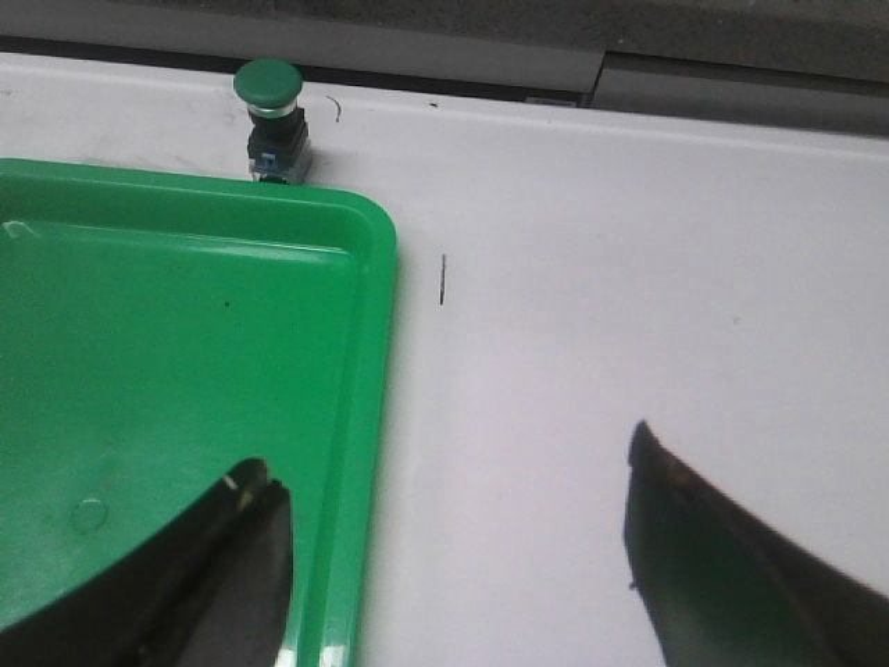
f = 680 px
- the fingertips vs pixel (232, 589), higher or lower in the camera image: higher
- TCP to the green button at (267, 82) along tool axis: 30.7 centimeters
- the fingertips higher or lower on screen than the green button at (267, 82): lower
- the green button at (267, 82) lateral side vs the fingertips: left
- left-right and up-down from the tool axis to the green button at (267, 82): 10.2 centimeters left; 5.9 centimeters up
